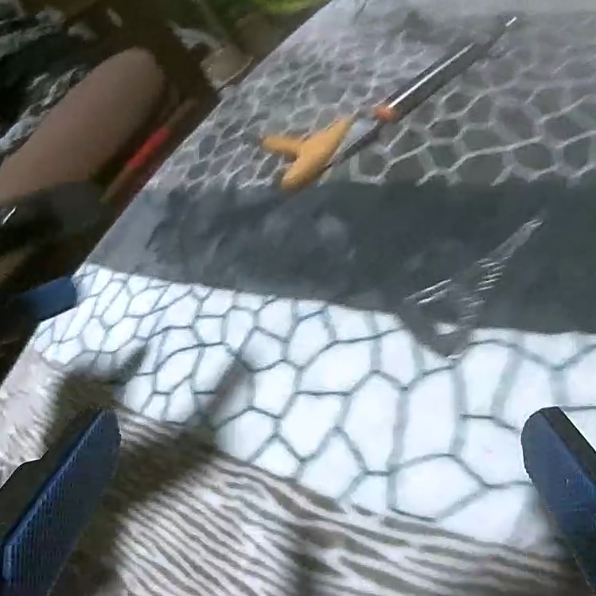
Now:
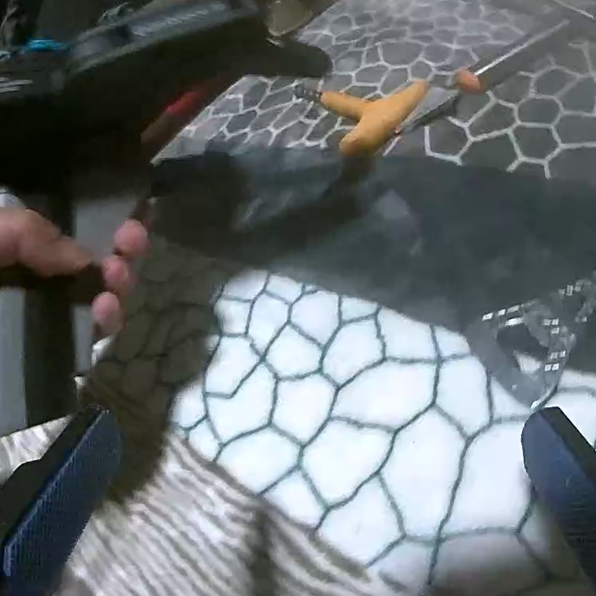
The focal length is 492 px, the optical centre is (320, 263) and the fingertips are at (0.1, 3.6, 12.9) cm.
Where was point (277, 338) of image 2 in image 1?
[248, 341]
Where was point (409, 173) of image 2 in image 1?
[340, 197]
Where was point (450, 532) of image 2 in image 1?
[401, 462]
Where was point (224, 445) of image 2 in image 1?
[215, 429]
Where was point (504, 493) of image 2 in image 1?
[440, 427]
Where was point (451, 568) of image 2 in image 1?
[406, 490]
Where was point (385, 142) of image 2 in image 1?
[319, 174]
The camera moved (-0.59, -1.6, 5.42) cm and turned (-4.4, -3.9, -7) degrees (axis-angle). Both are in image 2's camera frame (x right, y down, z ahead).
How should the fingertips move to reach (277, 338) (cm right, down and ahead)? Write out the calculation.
Match in image 1: (248, 341)
Lens distortion: small
With the camera's turn undone = (248, 341) rotated by (4.4, 3.9, 7) degrees = (276, 295)
Disparity in y = 295 − 338 = -43 px
Pixels from centre = 295 − 263 = 32 px
Depth = (focal length × move down − pixels from centre × move ahead) ÷ disparity = (492 × (-1.6) − 32 × 5.42) ÷ (-43) = (-787.2 − 173.44) ÷ (-43) = -960.64 ÷ (-43) = 22.3 cm
Right of the camera = (x − centre x) × depth ÷ focal length = (277 − 320) × 22.3 ÷ 492 = -1.9 cm
Down from the camera = (y − centre y) × depth ÷ focal length = (338 − 263) × 22.3 ÷ 492 = 3.4 cm
Offset = (right, down, depth) − fingertips = (-1.9, 3.4, 22.3) − (0.1, 3.6, 12.9) = (-2.0, -0.2, 9.4) cm
Would the fingertips close on that exact spot? no
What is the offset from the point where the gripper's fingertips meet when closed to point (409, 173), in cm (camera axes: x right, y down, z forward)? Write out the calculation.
Match in image 1: (340, 197)
Lens distortion: too large to triangulate
Depth by eye ≈ 26.0 cm
Right of the camera ≈ 4.8 cm
Down from the camera ≈ -4.9 cm
Offset = (right, down, depth) − fingertips = (4.8, -4.9, 26.0) − (0.1, 3.6, 12.9) = (4.7, -8.5, 13.1) cm
Would the fingertips close on that exact spot? no
